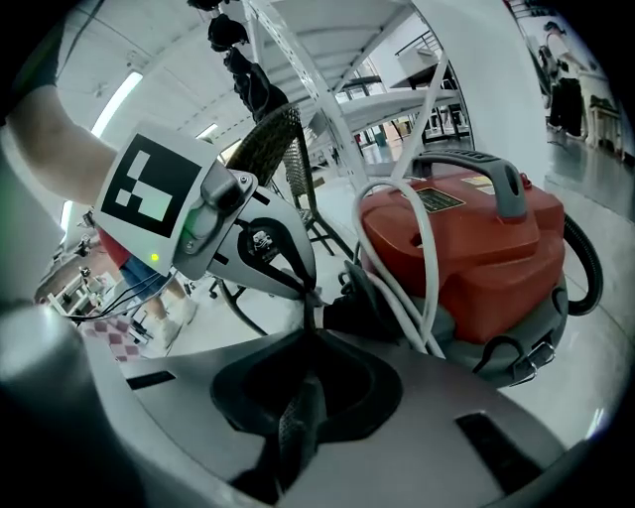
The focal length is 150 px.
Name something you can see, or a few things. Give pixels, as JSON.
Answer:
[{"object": "thin dark strand", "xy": [311, 310]}]

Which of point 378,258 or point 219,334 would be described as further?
point 219,334

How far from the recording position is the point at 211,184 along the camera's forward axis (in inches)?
3.35

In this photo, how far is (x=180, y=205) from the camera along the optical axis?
76mm

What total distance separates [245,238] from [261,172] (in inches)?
7.10

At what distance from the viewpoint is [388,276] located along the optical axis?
0.105 metres

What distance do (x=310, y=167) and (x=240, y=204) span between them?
32.0cm

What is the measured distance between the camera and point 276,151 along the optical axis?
0.826 ft

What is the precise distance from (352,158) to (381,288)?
29.1 centimetres

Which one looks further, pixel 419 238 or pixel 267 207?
pixel 267 207

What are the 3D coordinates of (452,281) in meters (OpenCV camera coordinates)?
(0.084, 0.017, 0.073)

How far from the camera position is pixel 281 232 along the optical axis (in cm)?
14.6

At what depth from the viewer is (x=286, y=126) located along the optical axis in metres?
0.250

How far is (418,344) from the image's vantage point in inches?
2.84

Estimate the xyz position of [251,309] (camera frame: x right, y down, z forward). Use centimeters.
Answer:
(-39.4, 33.7, 84.7)

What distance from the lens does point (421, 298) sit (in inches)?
3.60

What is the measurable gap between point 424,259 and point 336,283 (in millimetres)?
621

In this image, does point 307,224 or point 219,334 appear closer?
point 307,224
